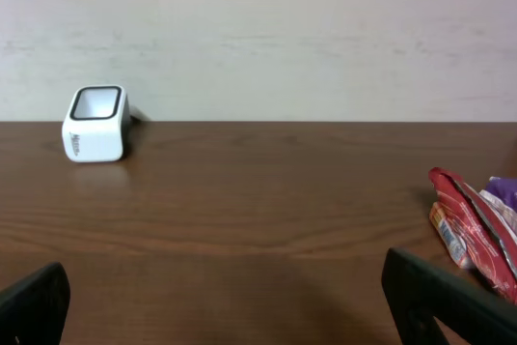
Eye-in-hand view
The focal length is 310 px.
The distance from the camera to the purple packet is 0.325 meters.
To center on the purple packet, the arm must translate right.
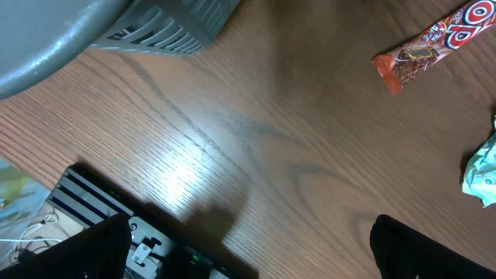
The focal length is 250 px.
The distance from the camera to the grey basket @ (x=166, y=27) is 0.143 meters.
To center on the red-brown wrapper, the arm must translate right.
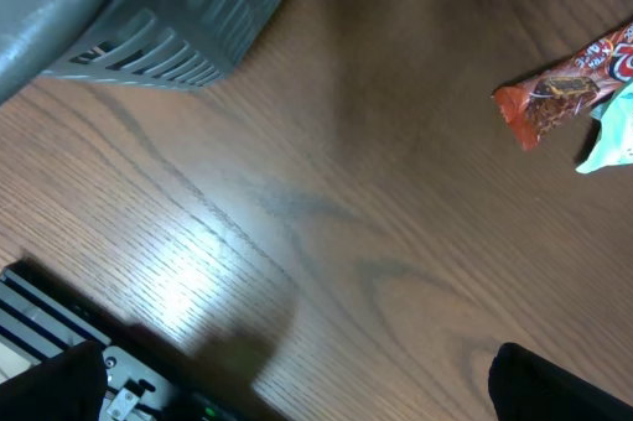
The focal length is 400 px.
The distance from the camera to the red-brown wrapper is 0.303 meters.
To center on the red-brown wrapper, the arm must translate right.
